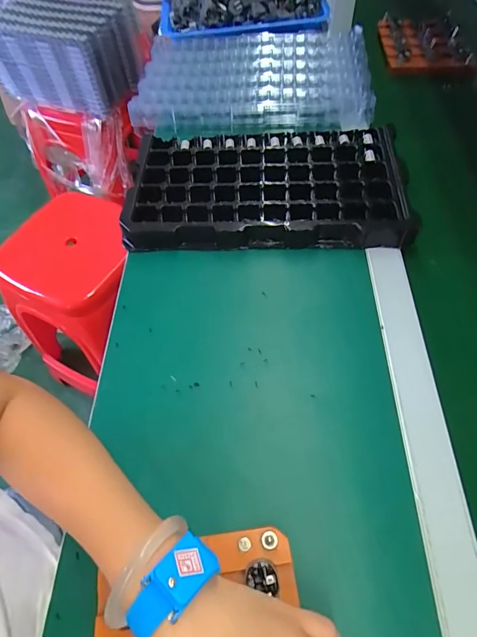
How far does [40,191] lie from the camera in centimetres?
141.1

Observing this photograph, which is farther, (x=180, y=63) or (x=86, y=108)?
(x=86, y=108)

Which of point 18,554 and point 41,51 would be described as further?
point 41,51

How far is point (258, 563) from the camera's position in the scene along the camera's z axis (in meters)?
0.302

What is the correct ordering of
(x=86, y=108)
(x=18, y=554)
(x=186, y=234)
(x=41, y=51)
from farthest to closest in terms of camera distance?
(x=86, y=108) > (x=41, y=51) > (x=186, y=234) > (x=18, y=554)

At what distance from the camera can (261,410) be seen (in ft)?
1.301

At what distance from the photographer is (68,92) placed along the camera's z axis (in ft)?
3.310

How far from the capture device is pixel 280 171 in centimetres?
52.7

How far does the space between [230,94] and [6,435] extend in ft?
1.868

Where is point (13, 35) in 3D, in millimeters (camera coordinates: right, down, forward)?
(-496, -622, 872)

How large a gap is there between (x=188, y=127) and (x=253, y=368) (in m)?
0.420

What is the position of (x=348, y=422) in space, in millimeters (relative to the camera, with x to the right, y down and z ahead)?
(105, 99, 378)

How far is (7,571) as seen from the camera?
33.1 centimetres

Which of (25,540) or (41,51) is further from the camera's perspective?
(41,51)

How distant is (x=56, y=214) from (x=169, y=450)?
678mm

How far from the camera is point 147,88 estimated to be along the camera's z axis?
605 millimetres

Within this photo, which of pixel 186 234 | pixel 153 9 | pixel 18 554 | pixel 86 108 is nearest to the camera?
pixel 18 554

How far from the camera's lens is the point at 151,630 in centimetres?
21.6

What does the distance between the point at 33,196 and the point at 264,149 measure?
118.5cm

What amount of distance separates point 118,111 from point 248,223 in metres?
0.818

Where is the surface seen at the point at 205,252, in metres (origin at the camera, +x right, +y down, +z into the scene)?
(-0.041, -0.082, 0.495)

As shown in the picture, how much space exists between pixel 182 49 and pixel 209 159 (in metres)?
0.284

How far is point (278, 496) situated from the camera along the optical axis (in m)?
0.363
